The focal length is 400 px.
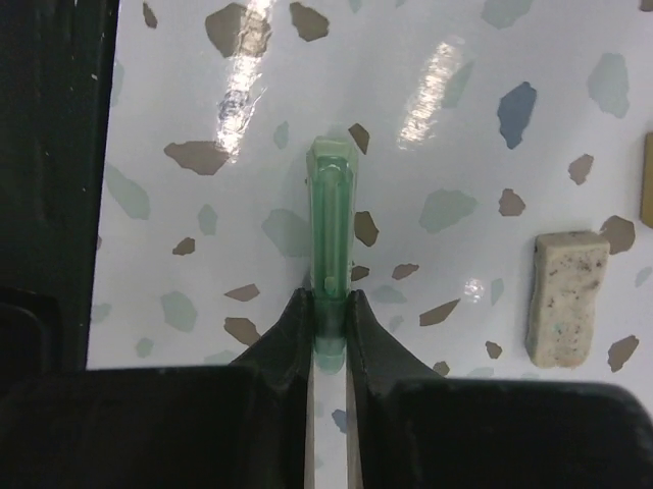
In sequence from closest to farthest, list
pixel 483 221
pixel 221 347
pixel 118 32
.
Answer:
pixel 118 32, pixel 483 221, pixel 221 347

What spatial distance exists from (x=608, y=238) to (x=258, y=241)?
12.7 centimetres

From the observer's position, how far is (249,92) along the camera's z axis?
12.5 centimetres

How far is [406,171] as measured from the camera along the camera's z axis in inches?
5.31

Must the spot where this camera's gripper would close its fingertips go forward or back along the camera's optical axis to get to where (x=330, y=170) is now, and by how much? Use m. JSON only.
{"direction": "back", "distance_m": 0.044}

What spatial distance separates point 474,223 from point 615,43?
0.066 m

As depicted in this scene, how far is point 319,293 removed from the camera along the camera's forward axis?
0.423ft

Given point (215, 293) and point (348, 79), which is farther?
point (215, 293)

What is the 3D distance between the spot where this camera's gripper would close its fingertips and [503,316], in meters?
0.070

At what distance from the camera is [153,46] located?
12.0 centimetres

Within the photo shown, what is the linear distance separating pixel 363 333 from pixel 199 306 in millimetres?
88

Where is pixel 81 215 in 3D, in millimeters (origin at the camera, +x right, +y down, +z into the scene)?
(-92, -13, 144)

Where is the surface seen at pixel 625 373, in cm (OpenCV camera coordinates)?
(12.6, 5.3, 17.1)

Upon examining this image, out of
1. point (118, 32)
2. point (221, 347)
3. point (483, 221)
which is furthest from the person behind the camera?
point (221, 347)

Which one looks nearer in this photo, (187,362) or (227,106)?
(227,106)

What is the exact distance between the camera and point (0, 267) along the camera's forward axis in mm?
154

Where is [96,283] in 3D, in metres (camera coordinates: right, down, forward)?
(-0.095, 0.013, 0.158)

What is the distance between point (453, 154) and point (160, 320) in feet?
0.430

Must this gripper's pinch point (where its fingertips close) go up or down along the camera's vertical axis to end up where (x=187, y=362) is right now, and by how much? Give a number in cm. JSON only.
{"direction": "down", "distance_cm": 3.1}

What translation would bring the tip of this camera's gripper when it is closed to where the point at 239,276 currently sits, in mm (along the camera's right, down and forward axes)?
(-35, -8, 6)

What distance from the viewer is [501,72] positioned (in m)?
0.120

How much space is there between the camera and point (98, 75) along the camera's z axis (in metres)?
0.123

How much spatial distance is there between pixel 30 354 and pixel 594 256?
22.4cm

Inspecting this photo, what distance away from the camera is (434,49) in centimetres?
11.8

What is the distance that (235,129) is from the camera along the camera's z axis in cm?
13.0

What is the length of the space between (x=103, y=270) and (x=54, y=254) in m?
0.018

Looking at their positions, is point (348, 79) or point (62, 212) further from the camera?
point (62, 212)
